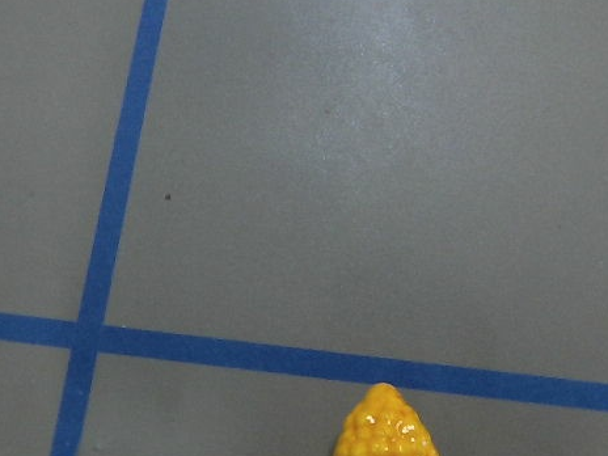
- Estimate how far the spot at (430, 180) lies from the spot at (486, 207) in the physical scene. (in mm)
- Approx. 25 millimeters.
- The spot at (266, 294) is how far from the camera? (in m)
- Approx. 0.232 meters.
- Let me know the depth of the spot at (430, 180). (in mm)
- Approx. 244 millimeters.
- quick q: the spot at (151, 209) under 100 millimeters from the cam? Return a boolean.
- False
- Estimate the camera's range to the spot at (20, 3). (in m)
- Approx. 0.255 meters.
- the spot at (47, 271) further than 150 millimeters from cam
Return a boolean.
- True
